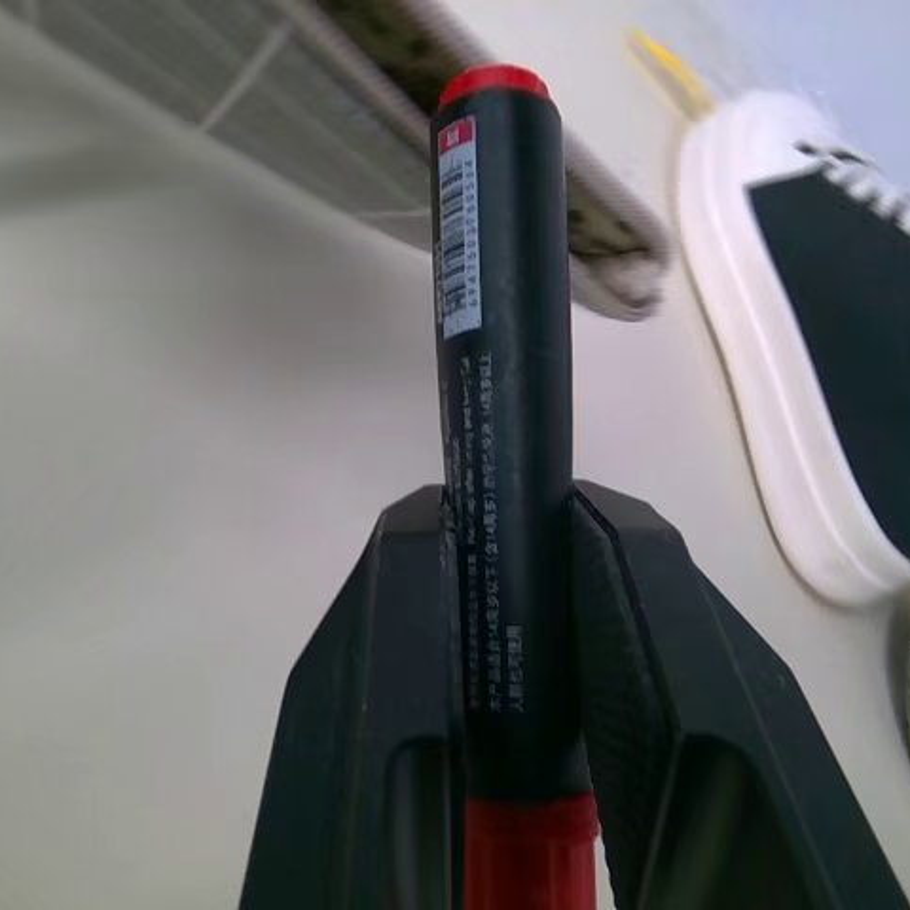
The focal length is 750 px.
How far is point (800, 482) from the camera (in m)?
0.311
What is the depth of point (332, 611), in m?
0.070
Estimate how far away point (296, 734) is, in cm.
6.0
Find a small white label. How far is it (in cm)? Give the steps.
Pixel: (457, 251)
Endpoints: (452, 124), (459, 332)
Size in the image = √((459 - 452)² + (332 - 124)²) = 208 px
Actual size ≈ 2.6 cm
Distance from the camera = focal length × actual size / size in the image = 750 × 2.6 / 208 = 9.4 cm
